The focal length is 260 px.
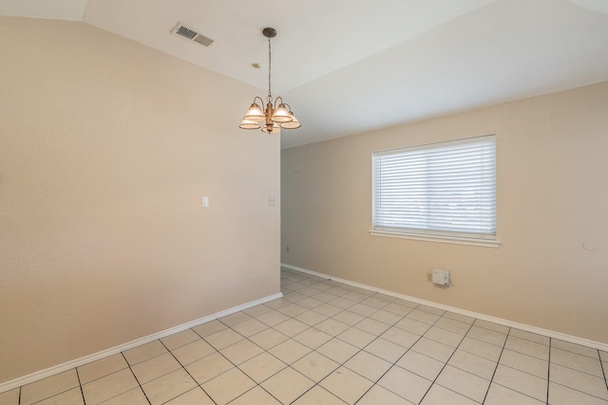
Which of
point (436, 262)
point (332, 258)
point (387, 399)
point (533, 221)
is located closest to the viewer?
point (387, 399)

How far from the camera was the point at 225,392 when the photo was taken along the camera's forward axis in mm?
1802

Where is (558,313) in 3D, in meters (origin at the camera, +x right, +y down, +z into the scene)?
(2.44, 1.07, 2.50)

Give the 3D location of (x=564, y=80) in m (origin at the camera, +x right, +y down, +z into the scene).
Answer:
(2.34, -1.10, 2.34)

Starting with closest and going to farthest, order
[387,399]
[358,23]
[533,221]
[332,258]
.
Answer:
[387,399] → [358,23] → [533,221] → [332,258]

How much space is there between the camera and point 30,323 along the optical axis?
74.7 inches

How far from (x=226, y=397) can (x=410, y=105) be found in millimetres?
3334

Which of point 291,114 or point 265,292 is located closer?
point 291,114

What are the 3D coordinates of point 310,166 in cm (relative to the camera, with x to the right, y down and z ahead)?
(11, -66, 480)

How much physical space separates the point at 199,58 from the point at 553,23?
2.95 metres

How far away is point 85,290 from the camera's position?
6.91 ft

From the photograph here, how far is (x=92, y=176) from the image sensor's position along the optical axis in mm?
2141

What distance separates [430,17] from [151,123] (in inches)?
99.4

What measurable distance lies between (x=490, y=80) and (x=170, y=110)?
3.11 m

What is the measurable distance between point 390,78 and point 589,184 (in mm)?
2047

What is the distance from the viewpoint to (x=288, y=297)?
3605 mm

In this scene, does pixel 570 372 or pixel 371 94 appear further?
pixel 371 94

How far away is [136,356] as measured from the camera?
2.22 metres

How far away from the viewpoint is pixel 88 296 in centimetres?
212

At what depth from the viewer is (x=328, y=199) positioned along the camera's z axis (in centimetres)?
450

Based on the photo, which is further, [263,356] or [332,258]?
[332,258]

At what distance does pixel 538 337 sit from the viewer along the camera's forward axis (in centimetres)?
254

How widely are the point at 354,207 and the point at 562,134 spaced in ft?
8.01
